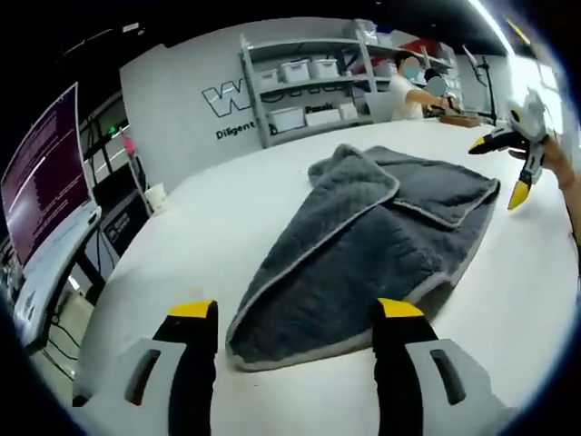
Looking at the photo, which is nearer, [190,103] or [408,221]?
[408,221]

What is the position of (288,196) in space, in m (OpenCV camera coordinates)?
(-0.011, -0.039, 0.361)

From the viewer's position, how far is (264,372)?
0.348ft

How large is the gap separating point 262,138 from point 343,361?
2.694 m

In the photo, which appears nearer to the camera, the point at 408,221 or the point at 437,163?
the point at 408,221

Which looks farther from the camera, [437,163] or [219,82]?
[219,82]

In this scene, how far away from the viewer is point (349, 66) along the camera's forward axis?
91.08 inches

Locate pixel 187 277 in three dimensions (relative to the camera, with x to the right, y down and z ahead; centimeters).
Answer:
(-14.2, 8.0, 22.1)

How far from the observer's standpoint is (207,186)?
61.0 cm

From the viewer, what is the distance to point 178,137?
2007 mm

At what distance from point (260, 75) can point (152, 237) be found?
84.69 inches

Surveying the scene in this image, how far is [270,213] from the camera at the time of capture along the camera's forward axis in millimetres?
319

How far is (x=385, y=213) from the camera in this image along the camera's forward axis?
19.6 centimetres

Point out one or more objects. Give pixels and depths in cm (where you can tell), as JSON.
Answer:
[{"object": "grey towel", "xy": [362, 262]}, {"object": "wide white bench", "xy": [227, 209], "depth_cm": 38.5}]

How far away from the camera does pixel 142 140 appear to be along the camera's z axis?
177.9cm

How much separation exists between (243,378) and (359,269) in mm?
131

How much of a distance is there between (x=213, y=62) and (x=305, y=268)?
2.915m

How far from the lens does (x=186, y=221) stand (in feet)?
1.280
